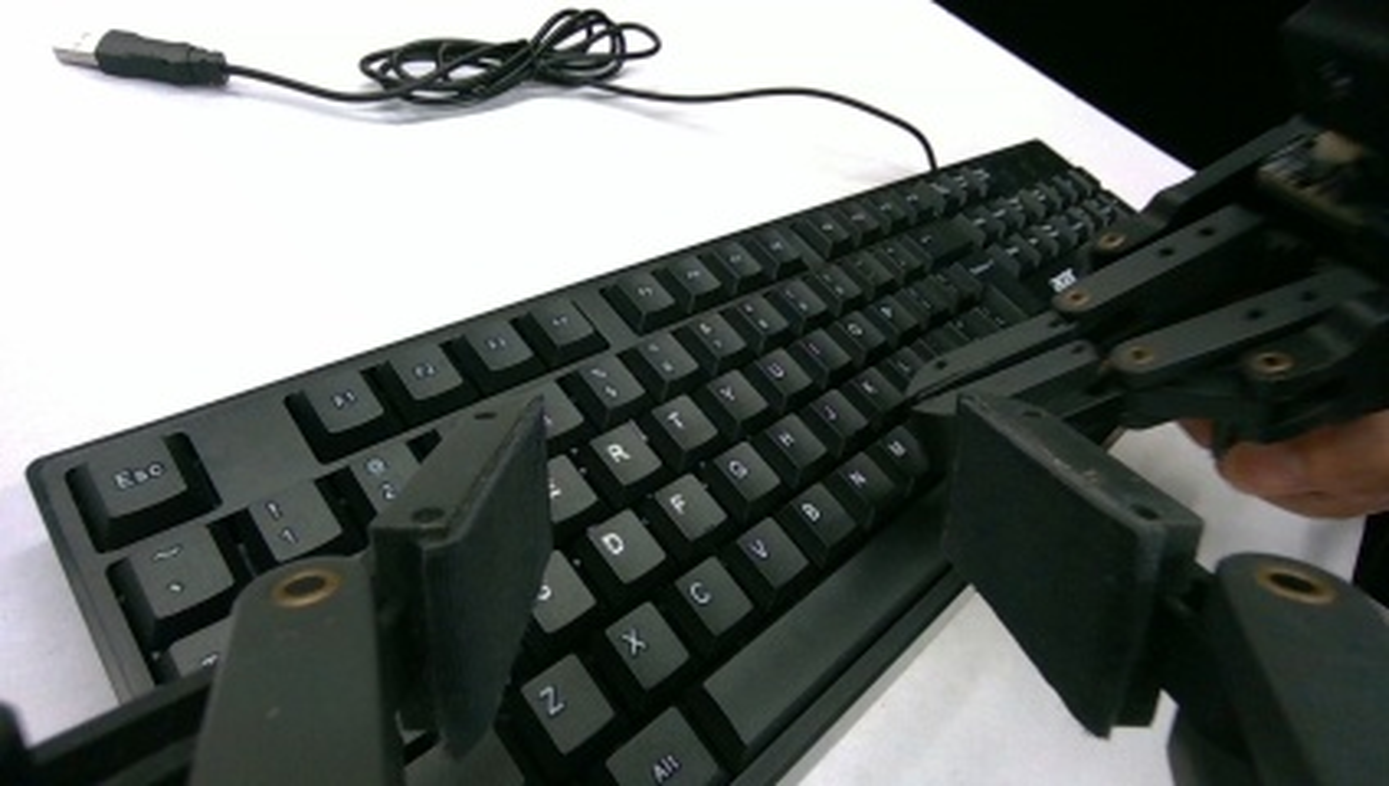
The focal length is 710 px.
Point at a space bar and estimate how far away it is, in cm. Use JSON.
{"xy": [748, 699], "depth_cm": 14.2}
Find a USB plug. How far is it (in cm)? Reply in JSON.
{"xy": [119, 54], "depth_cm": 22.6}
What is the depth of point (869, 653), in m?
0.161
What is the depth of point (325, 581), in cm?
6.7
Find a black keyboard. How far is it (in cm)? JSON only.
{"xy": [748, 578], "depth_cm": 16.0}
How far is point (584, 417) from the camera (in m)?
0.173
